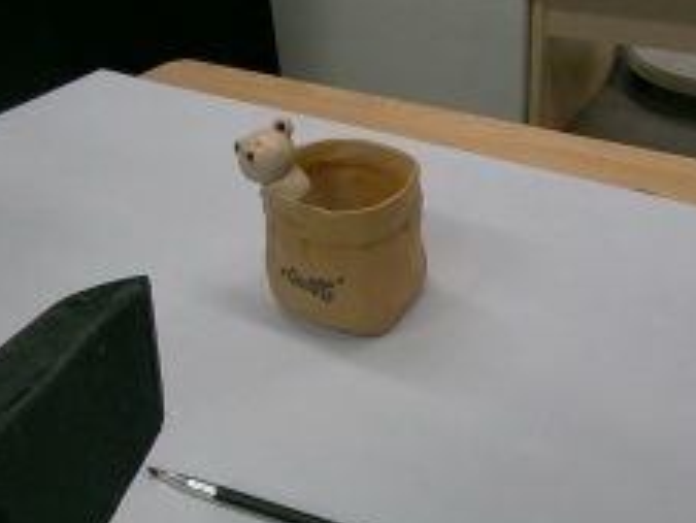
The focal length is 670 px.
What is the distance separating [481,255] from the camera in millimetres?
387

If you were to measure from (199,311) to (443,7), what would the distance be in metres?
1.36

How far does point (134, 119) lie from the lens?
0.60 m

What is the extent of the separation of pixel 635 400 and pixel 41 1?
1.33 meters

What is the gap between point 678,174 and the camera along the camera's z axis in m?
0.47

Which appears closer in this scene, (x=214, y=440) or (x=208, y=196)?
(x=214, y=440)

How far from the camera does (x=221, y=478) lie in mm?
286

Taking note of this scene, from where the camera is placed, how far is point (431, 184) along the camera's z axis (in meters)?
0.46

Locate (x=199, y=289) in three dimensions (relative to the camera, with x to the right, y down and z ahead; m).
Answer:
(-0.085, 0.016, 0.394)

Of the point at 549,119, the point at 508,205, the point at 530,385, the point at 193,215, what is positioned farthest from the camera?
the point at 549,119

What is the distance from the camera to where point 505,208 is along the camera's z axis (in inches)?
16.69

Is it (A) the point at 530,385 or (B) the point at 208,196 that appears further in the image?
(B) the point at 208,196

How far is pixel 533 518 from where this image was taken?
0.825 feet

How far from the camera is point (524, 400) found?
0.979 ft

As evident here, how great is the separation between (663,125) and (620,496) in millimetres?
1731

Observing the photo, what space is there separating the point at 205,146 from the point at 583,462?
38.8cm

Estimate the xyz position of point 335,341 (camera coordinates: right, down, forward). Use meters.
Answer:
(-0.006, 0.041, 0.345)

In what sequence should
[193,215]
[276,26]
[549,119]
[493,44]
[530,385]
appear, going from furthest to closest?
[276,26], [549,119], [493,44], [193,215], [530,385]

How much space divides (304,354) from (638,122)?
170.4 centimetres

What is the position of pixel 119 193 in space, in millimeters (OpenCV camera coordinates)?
(-165, -49, 497)

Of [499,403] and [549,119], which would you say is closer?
[499,403]

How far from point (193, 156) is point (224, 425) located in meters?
0.28

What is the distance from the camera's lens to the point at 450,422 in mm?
294
